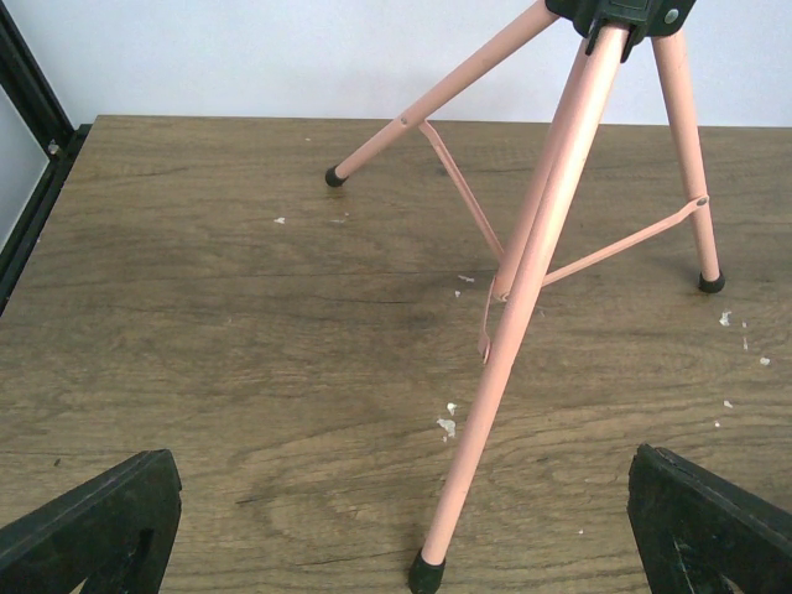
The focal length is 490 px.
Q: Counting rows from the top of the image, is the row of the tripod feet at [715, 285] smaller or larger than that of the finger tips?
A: Smaller.
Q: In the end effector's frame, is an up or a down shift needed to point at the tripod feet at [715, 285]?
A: down
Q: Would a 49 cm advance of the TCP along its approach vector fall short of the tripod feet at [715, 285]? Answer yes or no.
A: No.
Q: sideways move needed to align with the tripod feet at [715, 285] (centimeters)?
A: right 28.1
